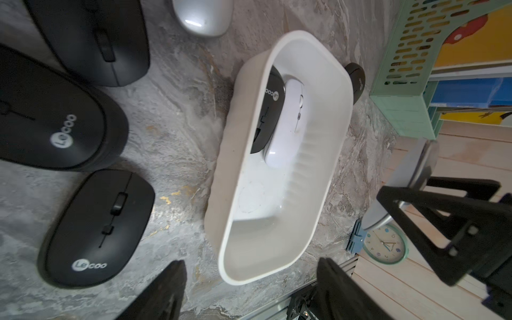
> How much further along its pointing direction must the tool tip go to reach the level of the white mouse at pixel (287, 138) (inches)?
~6.2 in
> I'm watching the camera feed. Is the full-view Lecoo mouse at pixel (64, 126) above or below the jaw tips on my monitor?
above
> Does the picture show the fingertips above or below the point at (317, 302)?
above
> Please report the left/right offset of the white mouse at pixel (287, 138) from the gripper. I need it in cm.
right by 4.6 cm
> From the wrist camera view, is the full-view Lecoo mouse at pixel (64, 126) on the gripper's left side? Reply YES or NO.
YES
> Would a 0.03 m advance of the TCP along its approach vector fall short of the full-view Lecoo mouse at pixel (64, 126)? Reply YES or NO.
YES
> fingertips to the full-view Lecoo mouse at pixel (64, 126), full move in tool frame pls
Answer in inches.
left by 4.4 in, up by 2.3 in, forward by 1.7 in
